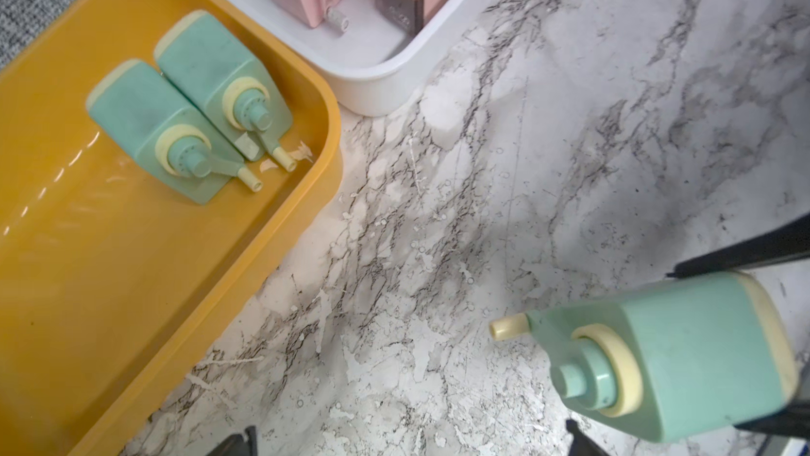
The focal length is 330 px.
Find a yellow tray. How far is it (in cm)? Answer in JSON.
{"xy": [88, 279], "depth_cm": 27.5}
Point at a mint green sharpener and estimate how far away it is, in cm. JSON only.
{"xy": [137, 107], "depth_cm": 21.1}
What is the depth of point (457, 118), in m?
0.286
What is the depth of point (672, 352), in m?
0.111
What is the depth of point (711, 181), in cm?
26.7
